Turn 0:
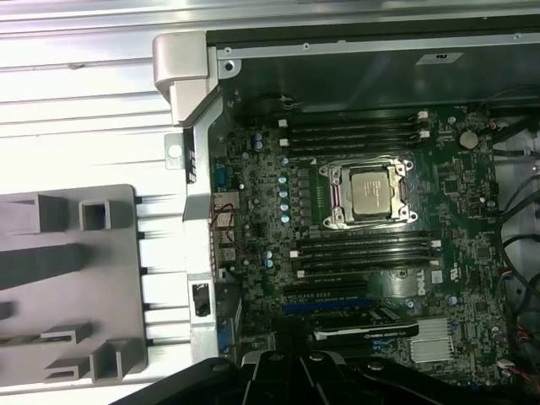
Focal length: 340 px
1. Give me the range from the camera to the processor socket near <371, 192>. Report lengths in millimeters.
353 mm
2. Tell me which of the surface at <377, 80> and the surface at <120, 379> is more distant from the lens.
The surface at <120, 379>
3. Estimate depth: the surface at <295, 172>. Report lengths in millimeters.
359 mm
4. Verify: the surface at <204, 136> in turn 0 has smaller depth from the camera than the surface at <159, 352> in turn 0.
Yes
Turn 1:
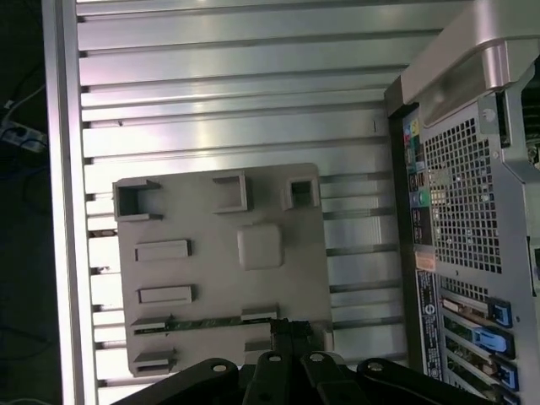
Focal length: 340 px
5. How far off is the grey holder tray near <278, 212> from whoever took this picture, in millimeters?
357 mm
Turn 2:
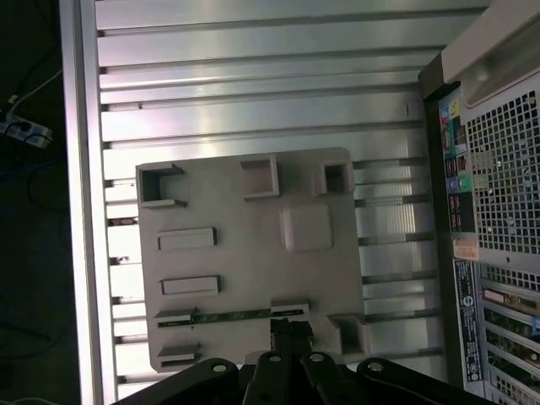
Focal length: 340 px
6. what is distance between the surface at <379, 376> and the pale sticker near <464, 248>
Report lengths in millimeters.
248 mm
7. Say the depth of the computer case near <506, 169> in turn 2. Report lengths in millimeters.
251 mm
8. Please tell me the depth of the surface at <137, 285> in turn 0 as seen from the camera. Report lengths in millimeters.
366 mm
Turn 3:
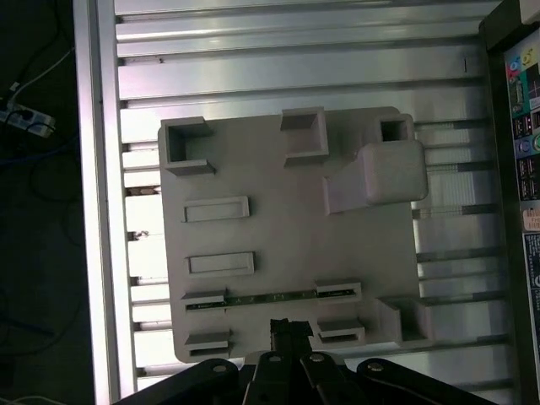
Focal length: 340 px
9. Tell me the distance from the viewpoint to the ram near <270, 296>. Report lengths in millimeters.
284 mm
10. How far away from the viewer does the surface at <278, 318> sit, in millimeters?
285 mm
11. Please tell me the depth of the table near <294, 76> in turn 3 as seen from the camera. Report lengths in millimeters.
305 mm
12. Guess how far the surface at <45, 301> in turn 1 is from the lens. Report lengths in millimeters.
1152 mm
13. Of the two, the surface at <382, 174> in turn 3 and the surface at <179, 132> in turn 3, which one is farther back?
The surface at <179, 132> in turn 3
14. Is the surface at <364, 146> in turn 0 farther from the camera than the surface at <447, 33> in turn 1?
Yes
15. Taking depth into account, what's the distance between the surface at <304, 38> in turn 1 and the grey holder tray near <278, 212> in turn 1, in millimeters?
197 mm
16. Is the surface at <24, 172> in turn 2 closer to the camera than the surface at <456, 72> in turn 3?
No
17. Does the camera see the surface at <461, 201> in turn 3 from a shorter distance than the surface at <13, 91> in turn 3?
Yes
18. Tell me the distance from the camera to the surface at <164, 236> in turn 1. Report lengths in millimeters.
351 mm
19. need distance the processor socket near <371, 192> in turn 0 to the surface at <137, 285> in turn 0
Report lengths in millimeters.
273 mm
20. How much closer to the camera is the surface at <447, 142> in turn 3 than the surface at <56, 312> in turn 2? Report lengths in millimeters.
833 mm
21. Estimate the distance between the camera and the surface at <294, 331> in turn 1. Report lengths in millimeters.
148 mm
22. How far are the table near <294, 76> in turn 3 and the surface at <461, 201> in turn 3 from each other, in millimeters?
190 mm
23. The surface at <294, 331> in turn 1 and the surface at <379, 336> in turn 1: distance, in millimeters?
253 mm
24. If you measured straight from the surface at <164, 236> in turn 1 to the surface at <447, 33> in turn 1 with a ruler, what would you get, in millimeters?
306 mm
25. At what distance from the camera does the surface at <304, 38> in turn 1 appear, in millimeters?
372 mm
